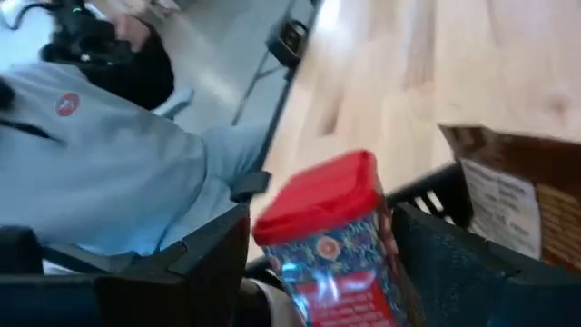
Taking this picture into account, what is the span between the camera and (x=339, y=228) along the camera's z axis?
0.094 metres

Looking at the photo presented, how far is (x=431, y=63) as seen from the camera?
0.268 metres

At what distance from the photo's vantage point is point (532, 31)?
223 mm

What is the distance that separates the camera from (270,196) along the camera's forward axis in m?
0.301

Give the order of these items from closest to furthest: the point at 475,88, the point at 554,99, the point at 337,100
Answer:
the point at 554,99 < the point at 475,88 < the point at 337,100

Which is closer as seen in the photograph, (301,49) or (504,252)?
(504,252)

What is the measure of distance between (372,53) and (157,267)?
1.092 ft

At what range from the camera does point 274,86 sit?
2232 mm

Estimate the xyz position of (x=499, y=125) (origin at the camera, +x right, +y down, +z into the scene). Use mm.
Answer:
(140, -26, 196)

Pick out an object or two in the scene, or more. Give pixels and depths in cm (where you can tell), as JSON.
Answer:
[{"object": "red-lidded container", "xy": [331, 226], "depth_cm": 9.5}, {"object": "grey shirt", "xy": [100, 155]}, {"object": "brown box", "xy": [513, 196]}]

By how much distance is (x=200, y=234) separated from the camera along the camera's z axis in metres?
0.078

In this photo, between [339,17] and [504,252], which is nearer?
[504,252]

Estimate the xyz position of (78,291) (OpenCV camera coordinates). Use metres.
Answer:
(-0.026, 0.015, 0.035)

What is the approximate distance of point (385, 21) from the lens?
1.168 ft

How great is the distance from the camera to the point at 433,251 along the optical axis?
80mm

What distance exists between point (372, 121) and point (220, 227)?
0.220 m

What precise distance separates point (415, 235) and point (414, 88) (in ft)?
0.687

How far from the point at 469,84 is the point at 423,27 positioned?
11.0cm
